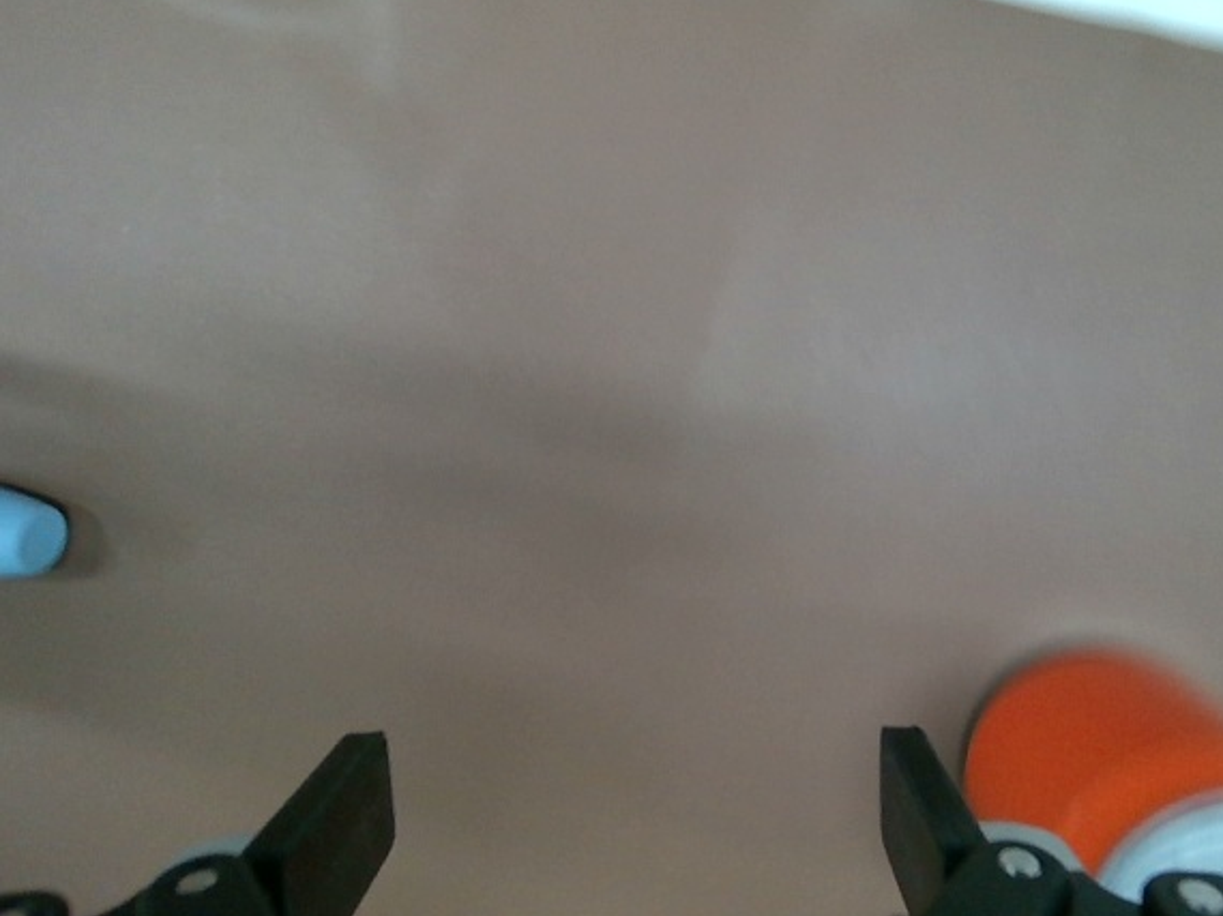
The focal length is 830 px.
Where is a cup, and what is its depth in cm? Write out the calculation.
Position in the image: (28, 533)
Edges: (35, 494), (35, 575)
Size in the image = 575 - 494 = 81 px
True size ≈ 6.3 cm
Depth = focal length × true size / size in the image = 830 × 6.3 / 81 = 64.6 cm
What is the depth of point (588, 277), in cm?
60.5
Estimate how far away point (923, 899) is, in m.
0.120
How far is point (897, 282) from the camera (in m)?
0.581
